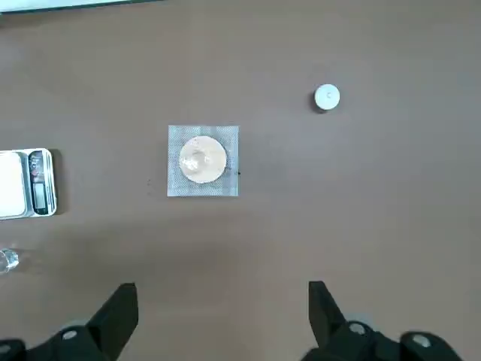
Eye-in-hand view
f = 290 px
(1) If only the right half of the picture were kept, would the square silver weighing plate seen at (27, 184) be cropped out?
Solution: yes
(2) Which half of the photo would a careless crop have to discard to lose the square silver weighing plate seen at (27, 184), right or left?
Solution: left
